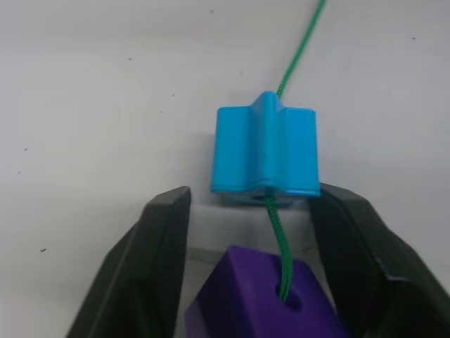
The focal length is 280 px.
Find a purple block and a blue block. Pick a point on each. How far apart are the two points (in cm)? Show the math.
Purple block: pixel (236, 304), depth ≈ 6.7 cm
Blue block: pixel (266, 140), depth ≈ 8.0 cm
Difference in the image plane ≈ 4.2 cm
Depth difference = 8.0 − 6.7 = 1.3 cm
Distance = √(difference in the image plane² + depth difference²) = √(4.2² + 1.3²) = 4.4 cm
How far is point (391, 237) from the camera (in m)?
0.065
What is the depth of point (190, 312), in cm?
9.0
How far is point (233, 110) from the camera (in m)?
0.094
